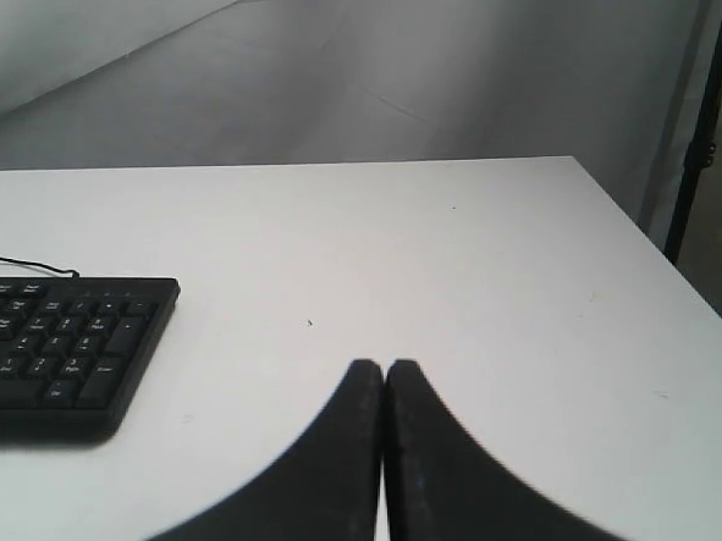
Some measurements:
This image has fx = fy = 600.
Question: so is the keyboard at 72,342 left of the tool tip or what
Answer: Yes

Question: how much further does the gripper need to advance to be level with the keyboard at 72,342
Answer: 24.5 centimeters

